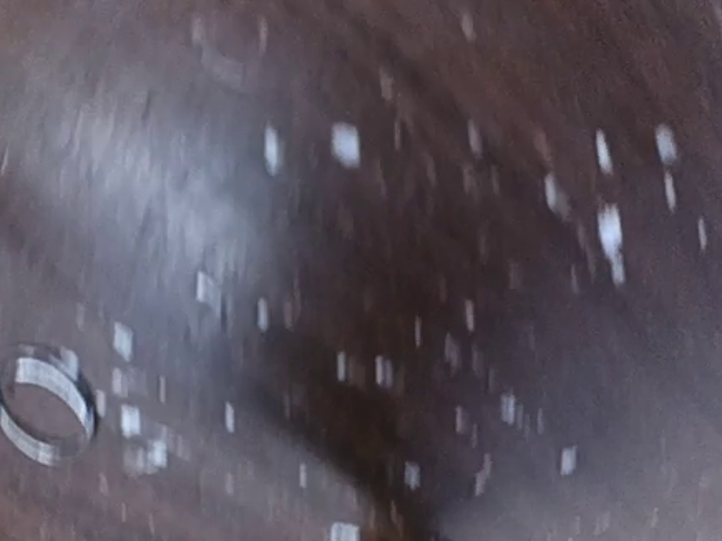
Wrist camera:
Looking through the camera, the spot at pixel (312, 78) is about 3 inches away.
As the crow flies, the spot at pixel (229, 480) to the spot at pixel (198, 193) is 2 inches.
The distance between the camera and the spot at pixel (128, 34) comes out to 3 inches.
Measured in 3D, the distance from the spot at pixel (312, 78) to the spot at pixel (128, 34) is 1 inch.
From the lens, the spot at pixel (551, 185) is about 3 inches away.
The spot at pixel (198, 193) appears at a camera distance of 3 inches.
